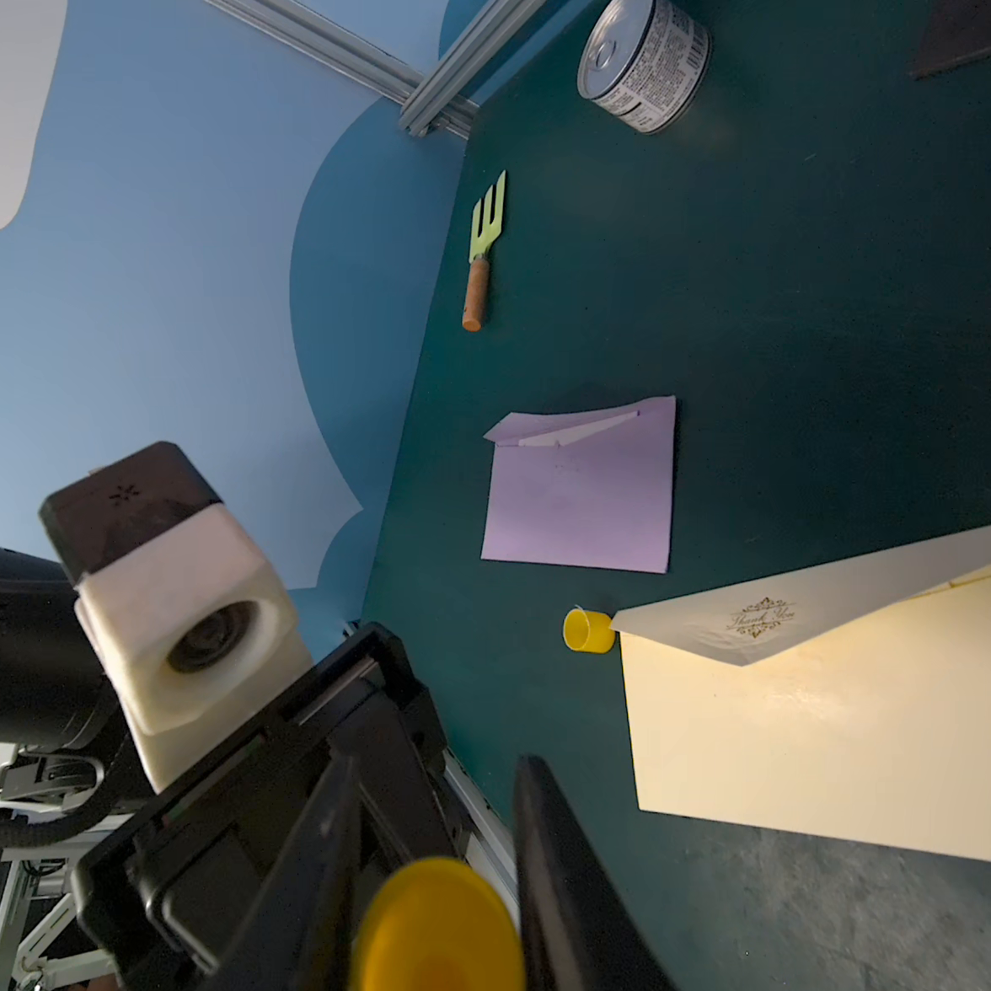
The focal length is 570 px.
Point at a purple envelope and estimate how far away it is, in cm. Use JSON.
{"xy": [579, 507], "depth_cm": 44.0}
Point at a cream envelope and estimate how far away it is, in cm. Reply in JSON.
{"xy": [899, 697], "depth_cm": 24.1}
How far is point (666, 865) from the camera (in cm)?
32.0
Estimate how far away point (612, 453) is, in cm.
41.9
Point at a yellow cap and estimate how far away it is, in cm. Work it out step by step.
Location: (438, 942)
Endpoints: (358, 934), (516, 934)
Size in pixels = 516 - 358 = 158 px
Physical size ≈ 2.0 cm
Distance from the camera = focal length * physical size / size in pixels = 570 * 2.0 / 158 = 7.2 cm
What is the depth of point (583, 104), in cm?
54.5
